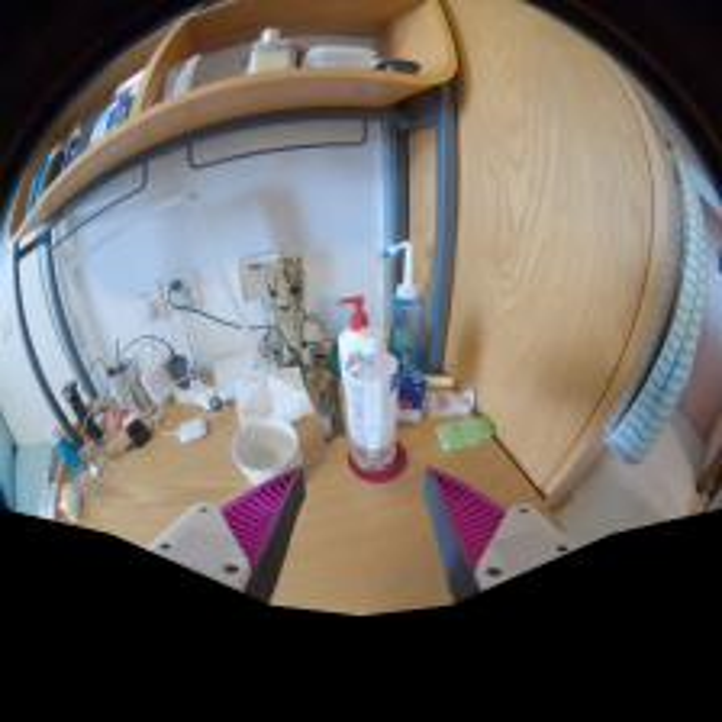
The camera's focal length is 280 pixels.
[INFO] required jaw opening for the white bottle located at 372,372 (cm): 5
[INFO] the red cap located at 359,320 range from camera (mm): 409
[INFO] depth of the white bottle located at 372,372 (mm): 273
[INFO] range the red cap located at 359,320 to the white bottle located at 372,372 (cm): 15
